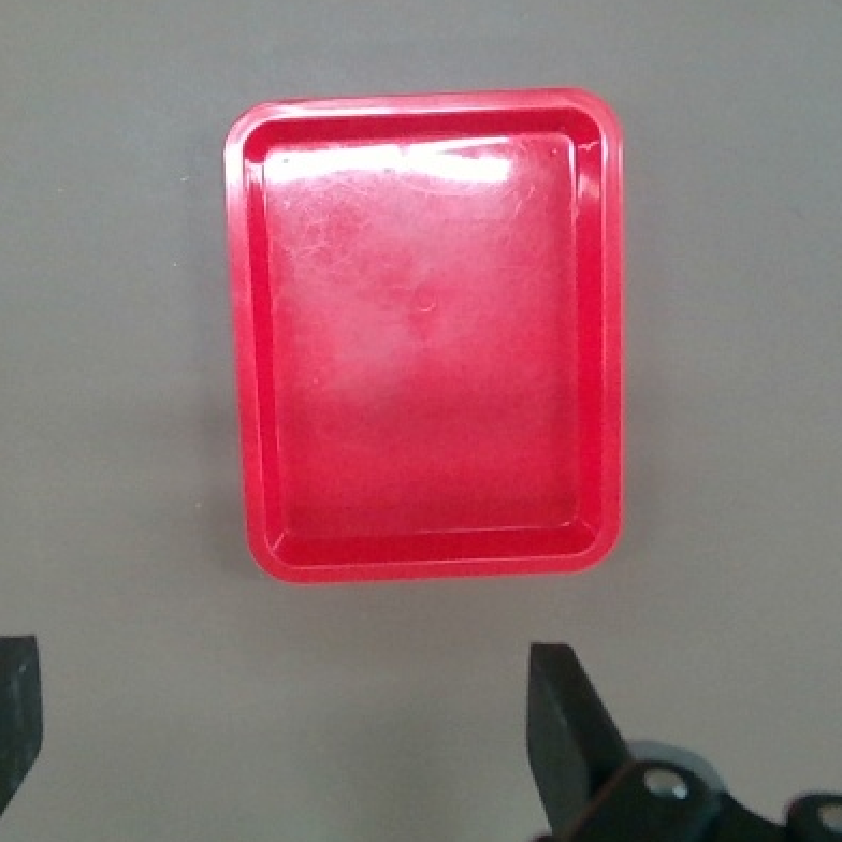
Do you know how wide the red tray at (424, 241) is, in cm? A rough figure will do. Don't use digits.
=> Twenty-six centimetres
What's the depth of the red tray at (424, 241) in this frame, in cm? A rough figure will do. Don't use digits.
=> Fifty-nine centimetres
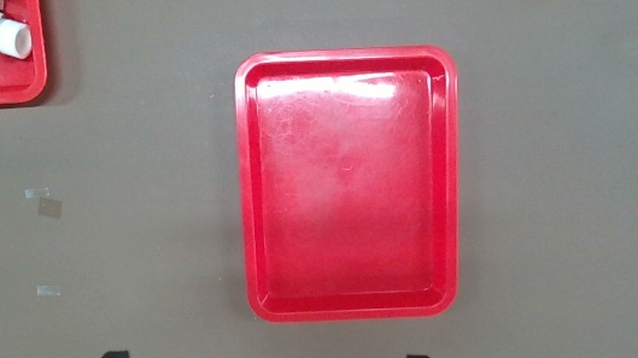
What's the depth of the red tray at (346, 131) in this frame, in cm? A rough figure will do. Don't use digits.
=> Fifty-nine centimetres
